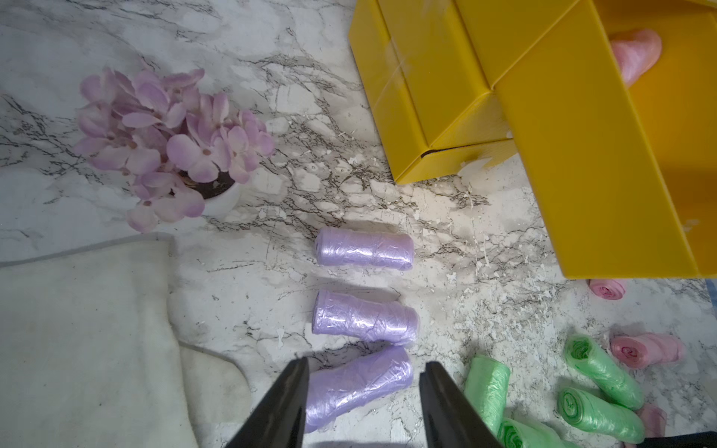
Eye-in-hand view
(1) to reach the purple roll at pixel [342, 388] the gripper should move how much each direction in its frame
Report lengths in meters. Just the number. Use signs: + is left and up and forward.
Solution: 0.017, -0.119, 0.069
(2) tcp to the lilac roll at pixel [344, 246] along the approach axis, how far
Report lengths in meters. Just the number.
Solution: 0.145
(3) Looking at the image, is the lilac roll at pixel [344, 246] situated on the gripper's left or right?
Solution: left
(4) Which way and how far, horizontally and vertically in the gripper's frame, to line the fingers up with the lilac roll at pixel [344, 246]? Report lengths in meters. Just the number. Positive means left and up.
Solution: 0.016, -0.035
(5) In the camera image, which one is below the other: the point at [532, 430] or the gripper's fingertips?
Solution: the point at [532, 430]
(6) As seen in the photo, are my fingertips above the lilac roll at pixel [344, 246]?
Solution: no
